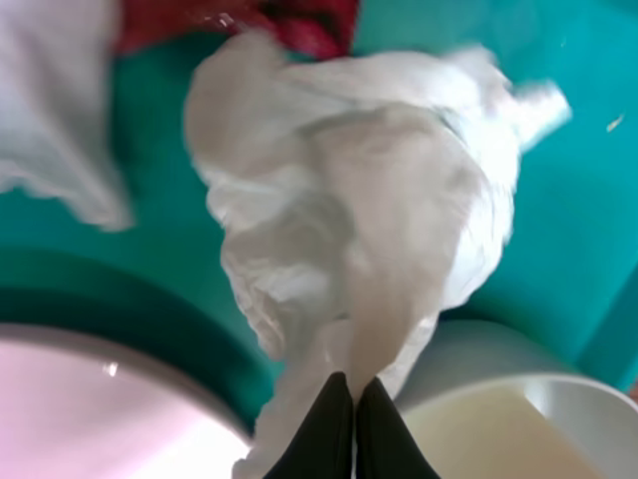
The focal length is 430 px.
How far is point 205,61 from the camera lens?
0.373 ft

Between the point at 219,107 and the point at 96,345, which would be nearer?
the point at 219,107

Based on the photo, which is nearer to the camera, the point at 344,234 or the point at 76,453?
the point at 344,234

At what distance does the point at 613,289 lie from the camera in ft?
0.511

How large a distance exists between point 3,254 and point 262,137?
92 mm

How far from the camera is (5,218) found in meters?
0.136

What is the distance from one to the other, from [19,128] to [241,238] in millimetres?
57

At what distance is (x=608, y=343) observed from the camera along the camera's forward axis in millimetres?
160

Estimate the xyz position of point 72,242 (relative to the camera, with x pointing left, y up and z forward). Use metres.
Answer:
(0.076, -0.001, 0.140)

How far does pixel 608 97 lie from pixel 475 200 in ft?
0.203

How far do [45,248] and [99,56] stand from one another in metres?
0.067

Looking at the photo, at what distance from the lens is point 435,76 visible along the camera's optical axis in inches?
4.35

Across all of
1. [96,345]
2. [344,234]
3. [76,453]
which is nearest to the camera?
[344,234]

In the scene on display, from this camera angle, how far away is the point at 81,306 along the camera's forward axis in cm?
14.8

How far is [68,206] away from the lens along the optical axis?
135 millimetres

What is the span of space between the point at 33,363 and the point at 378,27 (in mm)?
150

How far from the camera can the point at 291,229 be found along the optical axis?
0.117 m

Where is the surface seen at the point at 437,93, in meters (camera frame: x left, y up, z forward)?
(-0.031, 0.038, 0.111)

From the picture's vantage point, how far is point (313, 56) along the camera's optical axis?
0.112m

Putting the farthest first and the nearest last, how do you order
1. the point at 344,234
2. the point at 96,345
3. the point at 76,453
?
the point at 76,453 → the point at 96,345 → the point at 344,234

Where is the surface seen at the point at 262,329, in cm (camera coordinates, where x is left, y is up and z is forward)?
(1.6, -2.6, 12.6)

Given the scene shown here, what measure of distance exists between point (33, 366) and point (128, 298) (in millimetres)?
37

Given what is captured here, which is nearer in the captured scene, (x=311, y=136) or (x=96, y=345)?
(x=311, y=136)
